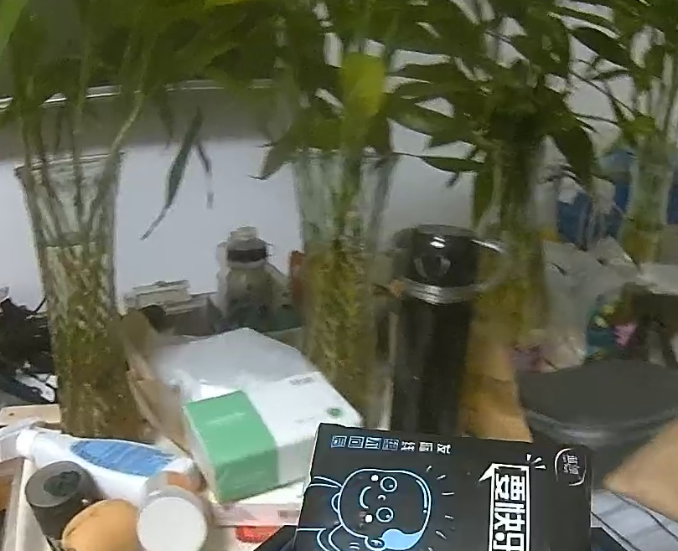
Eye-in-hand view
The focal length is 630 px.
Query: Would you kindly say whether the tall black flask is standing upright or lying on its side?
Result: Standing upright
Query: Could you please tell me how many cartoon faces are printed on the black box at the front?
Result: One cartoon face
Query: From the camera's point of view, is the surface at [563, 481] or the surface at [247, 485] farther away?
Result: surface at [247, 485]
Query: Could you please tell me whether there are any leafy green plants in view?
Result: Yes, there are leafy green plants in view.
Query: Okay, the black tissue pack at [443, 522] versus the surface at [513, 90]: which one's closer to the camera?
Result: black tissue pack at [443, 522]
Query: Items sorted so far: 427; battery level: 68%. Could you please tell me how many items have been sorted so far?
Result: 427 items
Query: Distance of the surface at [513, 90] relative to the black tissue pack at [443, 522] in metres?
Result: 0.620
